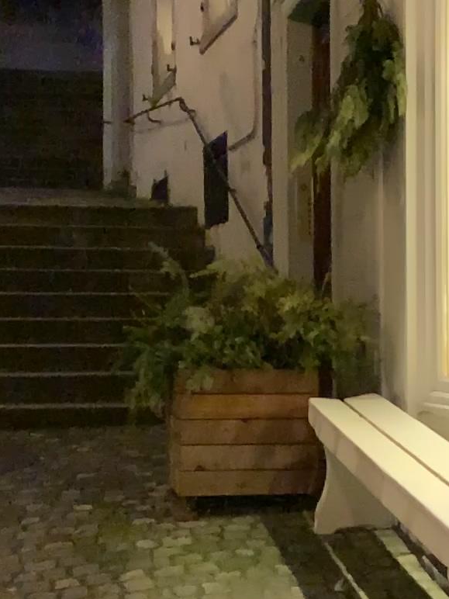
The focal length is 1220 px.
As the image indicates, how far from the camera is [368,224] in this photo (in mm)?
4603

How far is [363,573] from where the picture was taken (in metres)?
3.76

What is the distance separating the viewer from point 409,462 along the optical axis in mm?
3441

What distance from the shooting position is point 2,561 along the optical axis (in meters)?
4.04

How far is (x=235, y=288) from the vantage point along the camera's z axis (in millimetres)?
4689

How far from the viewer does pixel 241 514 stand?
14.7 ft

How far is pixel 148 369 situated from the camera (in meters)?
4.71
